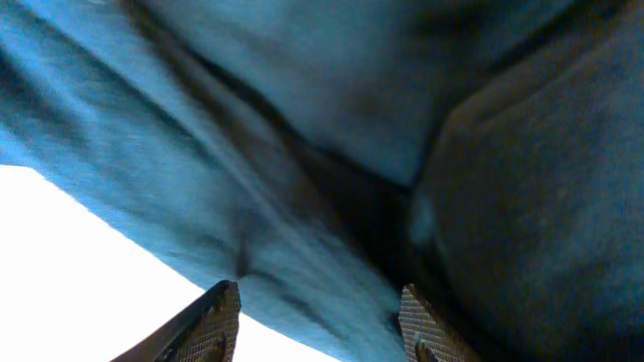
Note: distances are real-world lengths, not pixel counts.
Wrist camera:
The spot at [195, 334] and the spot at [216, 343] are 1.6 cm apart.
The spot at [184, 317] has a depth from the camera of 6.9 cm.
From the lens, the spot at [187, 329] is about 6.4 cm away.
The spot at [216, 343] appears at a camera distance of 8.0 cm.
